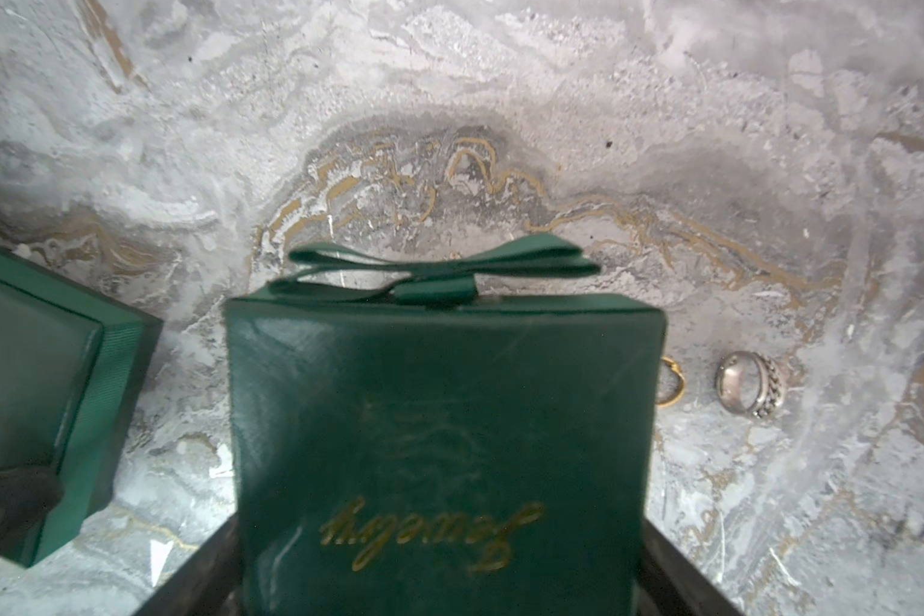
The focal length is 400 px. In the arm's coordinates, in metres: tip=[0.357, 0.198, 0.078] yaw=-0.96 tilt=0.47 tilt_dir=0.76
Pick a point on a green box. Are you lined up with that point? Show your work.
Green box: at (17, 358)
Going straight down, the gripper lands at: (454, 432)
Offset right in the image: about -0.144 m
Offset up in the image: about 0.030 m
Image right, in the arm's axes = (cos(yaw), sin(yaw)) = (cos(-0.96), sin(-0.96)) = (0.574, -0.819)
Image up, in the arm's axes = (-sin(yaw), cos(yaw)) = (0.819, 0.574)
Move = offset right * image right + offset up * image up = -0.144 * (0.574, -0.819) + 0.030 * (0.819, 0.574) = (-0.058, 0.135) m
Target = tip + move = (0.357, 0.198) + (-0.058, 0.135) = (0.299, 0.333) m
Length of the move = sqrt((-0.058)^2 + 0.135^2) = 0.147 m
Lined up (within 0.02 m)? 0.147 >= 0.02, so no
